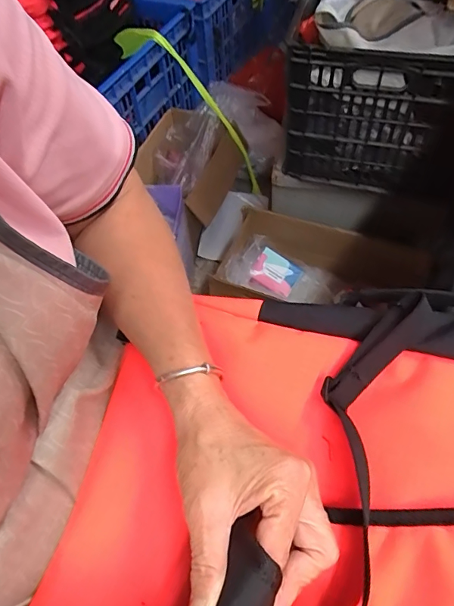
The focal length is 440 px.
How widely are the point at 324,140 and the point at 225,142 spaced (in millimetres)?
546

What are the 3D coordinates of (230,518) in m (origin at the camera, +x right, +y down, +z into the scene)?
(0.002, 0.121, 0.248)

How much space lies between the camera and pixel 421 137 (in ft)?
2.668

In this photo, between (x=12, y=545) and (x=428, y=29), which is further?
(x=428, y=29)

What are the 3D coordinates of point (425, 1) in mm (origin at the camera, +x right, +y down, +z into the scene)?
(327, -495, 726)

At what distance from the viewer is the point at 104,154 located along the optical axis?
305 millimetres

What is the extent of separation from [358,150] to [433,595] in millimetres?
791

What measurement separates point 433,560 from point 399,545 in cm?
2.0

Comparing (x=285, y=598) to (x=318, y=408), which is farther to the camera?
(x=318, y=408)

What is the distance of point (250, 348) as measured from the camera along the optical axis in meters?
0.361

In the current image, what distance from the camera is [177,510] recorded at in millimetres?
312

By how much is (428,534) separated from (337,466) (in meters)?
0.076

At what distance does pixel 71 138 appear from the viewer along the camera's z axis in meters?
0.280

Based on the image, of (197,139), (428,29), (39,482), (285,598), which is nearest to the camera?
(285,598)

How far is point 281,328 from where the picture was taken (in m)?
0.370

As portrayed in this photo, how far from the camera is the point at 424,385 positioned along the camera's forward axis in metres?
0.327

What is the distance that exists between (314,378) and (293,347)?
0.031 metres

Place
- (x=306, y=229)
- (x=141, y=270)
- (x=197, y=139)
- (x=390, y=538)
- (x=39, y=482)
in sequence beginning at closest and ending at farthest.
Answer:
(x=390, y=538)
(x=39, y=482)
(x=141, y=270)
(x=306, y=229)
(x=197, y=139)

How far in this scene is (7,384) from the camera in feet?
0.732

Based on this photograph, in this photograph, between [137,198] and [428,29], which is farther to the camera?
[428,29]

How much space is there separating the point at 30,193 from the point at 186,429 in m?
0.169

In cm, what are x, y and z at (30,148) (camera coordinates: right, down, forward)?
(-11.3, -8.9, 25.4)

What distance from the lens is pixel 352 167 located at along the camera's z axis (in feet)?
2.965
